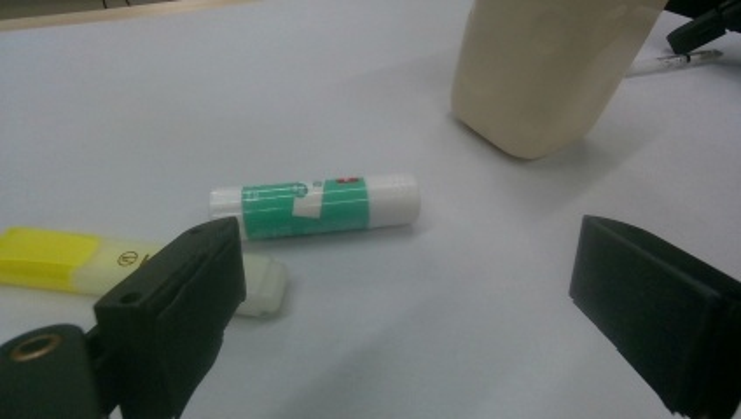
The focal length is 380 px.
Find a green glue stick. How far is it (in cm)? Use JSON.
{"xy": [294, 208], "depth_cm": 17.2}
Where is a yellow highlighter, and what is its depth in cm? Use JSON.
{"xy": [70, 262], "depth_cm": 15.4}
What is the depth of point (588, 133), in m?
0.273
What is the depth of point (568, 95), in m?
0.202
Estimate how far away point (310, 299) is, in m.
0.166
